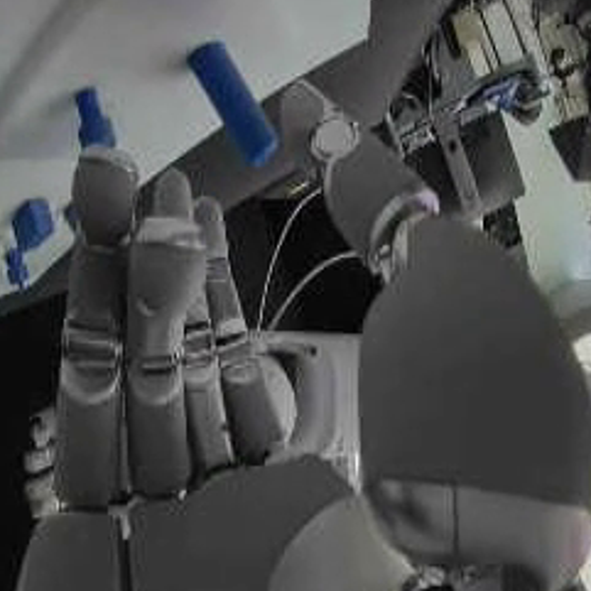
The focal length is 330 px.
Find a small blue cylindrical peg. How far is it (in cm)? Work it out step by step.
Pixel: (244, 121)
Edges: (202, 47), (267, 157)
Apparent size = sqrt((267 - 202)^2 + (157 - 47)^2) = 128 px
Physical size ≈ 4.6 cm
Depth = focal length * physical size / apparent size = 330 * 4.6 / 128 = 11.9 cm
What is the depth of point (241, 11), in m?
0.116
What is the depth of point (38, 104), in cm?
9.0
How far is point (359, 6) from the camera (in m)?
0.156
